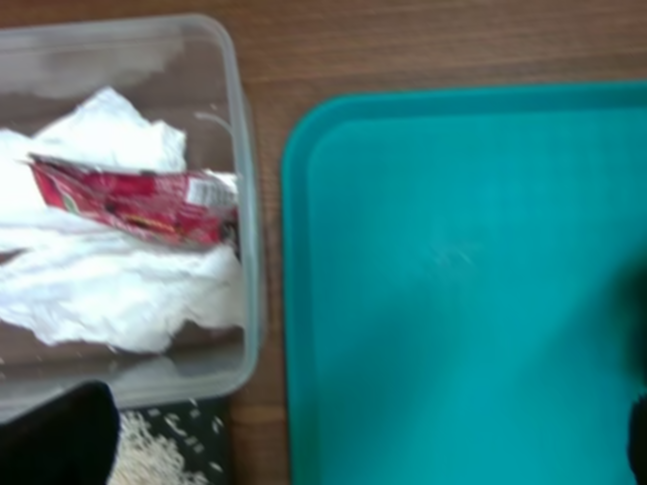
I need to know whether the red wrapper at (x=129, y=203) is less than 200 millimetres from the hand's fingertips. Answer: No
